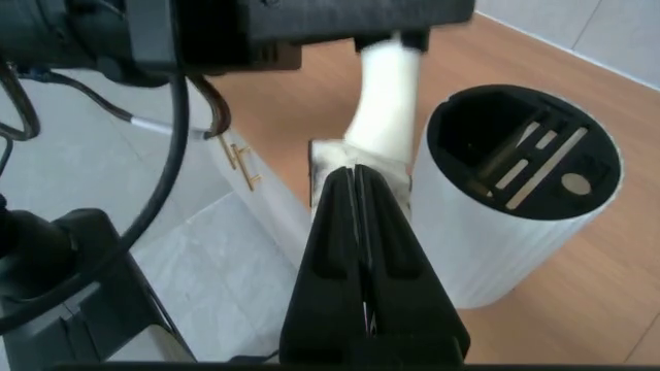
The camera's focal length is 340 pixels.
Operator: Which is the more faraway one, the spot at pixel (216,214) or the spot at pixel (524,128)?
Robot: Between the spot at pixel (216,214) and the spot at pixel (524,128), the greater distance from the camera belongs to the spot at pixel (216,214).
Operator: Estimate how far from the lens the spot at pixel (274,339) is. Answer in inches.
Robot: Along the camera's viewing axis, the spot at pixel (274,339) is 45.0 in out.
Operator: Need to know the nearer one: the spot at pixel (243,221) or the spot at pixel (75,147).
Robot: Checking the spot at pixel (243,221) against the spot at pixel (75,147), the one with less depth is the spot at pixel (75,147).
Operator: Tell me if the spot at pixel (285,107) is beyond 9.9 in from the camera. (Y/N)
Robot: Y
Operator: Say the depth of the spot at pixel (284,125). Answer in inches.
Robot: In camera coordinates, the spot at pixel (284,125) has a depth of 23.5 in.
Operator: Estimate the distance that separates the spot at pixel (75,147) and the spot at pixel (524,128). Answer in inches.
Robot: The estimated distance from the spot at pixel (524,128) to the spot at pixel (75,147) is 42.5 in.
